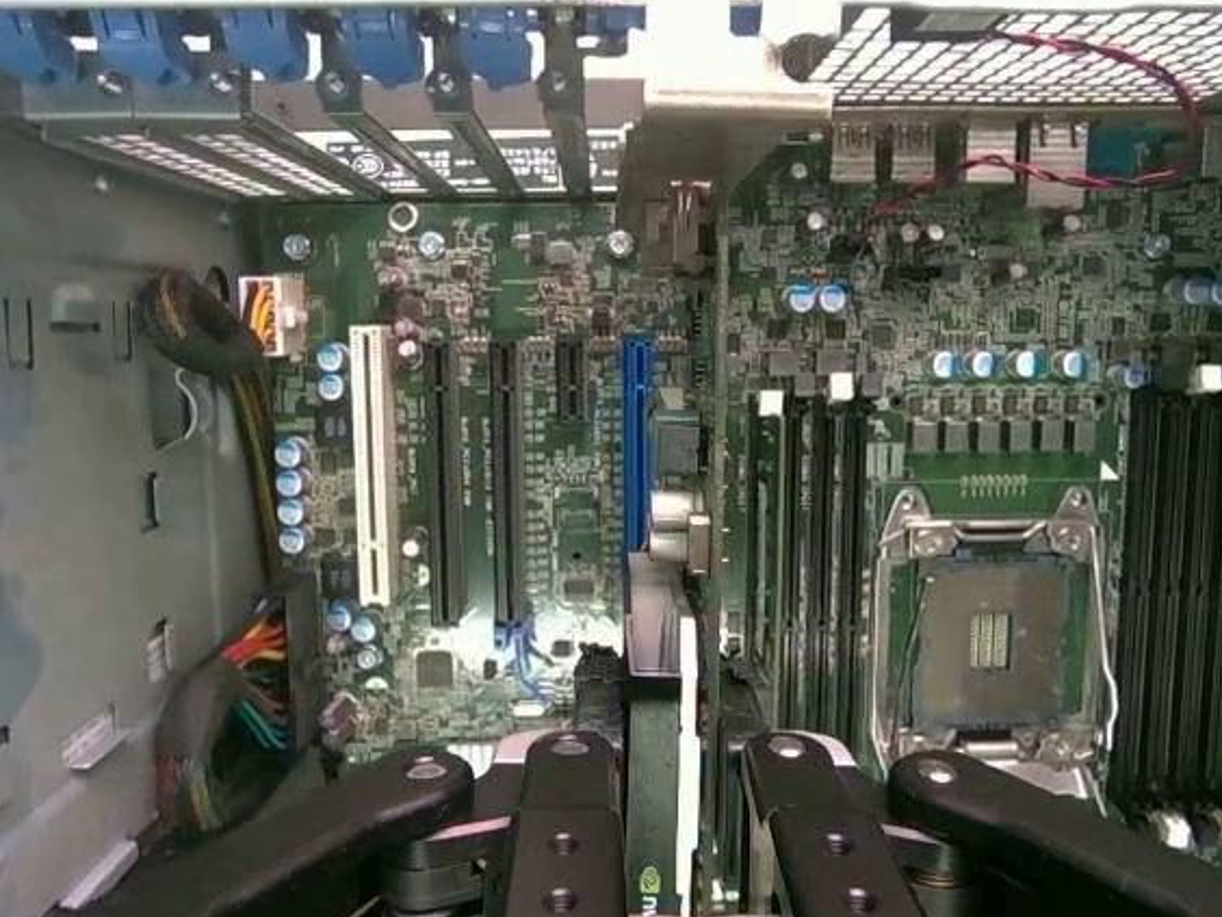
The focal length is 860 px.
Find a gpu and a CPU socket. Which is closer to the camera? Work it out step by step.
Gpu: pixel (666, 718), depth ≈ 12.7 cm
CPU socket: pixel (993, 634), depth ≈ 27.9 cm
Compare the depths: 12.7 < 27.9
Closer to the camera: gpu
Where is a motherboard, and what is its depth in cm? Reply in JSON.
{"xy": [562, 319], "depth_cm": 26.8}
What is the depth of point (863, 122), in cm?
24.2
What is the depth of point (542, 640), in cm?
27.7
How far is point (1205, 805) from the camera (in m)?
0.278
